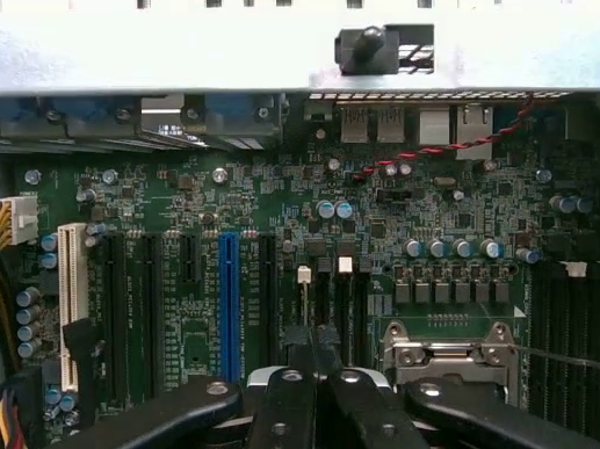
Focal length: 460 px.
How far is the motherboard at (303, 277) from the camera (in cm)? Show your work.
Actual size: about 29.6 cm
Edges: (19, 281), (591, 274)
Size in pixels = sqrt((591 - 19)^2 + (281 - 274)^2) = 572 px
Distance from the camera = focal length * actual size / size in pixels = 460 * 29.6 / 572 = 23.8 cm
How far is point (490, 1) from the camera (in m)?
0.254
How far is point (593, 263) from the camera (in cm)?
22.6
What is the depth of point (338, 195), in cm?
24.2
